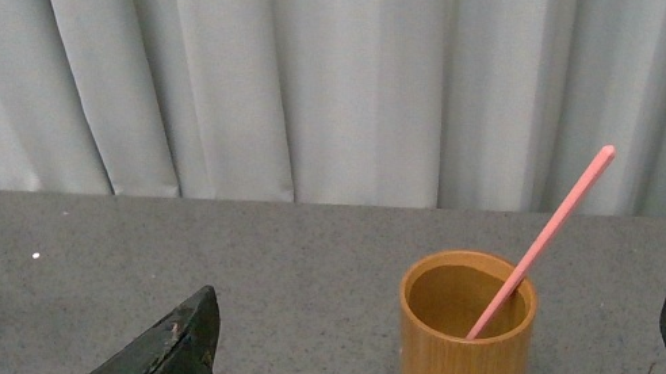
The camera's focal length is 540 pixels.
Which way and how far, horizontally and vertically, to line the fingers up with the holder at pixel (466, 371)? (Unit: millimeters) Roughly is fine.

38 to the right, 178 down

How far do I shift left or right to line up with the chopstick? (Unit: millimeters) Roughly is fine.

84 to the right

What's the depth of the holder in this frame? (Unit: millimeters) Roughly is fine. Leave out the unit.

306

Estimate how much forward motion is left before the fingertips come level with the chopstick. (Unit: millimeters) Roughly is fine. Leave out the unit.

178

